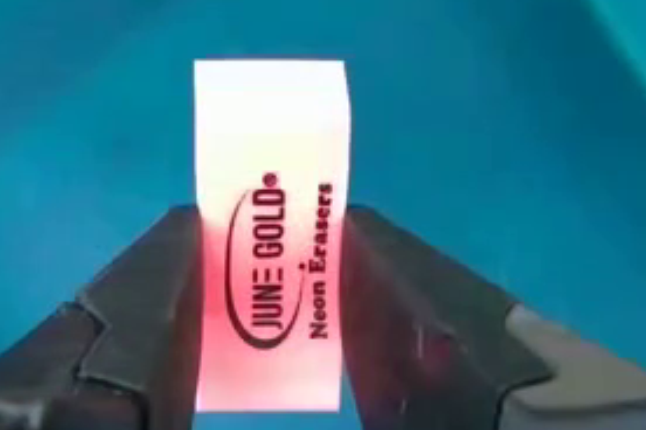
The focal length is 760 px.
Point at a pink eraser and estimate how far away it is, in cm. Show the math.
Location: (270, 103)
Edges: (272, 61), (272, 410)
Apparent size = 410 − 61 = 349 px
Real size ≈ 4.8 cm
Distance from the camera = focal length × real size ÷ apparent size = 760 × 4.8 ÷ 349 = 10.5 cm
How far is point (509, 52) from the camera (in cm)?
15.5
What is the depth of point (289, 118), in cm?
9.4
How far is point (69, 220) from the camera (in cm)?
16.6
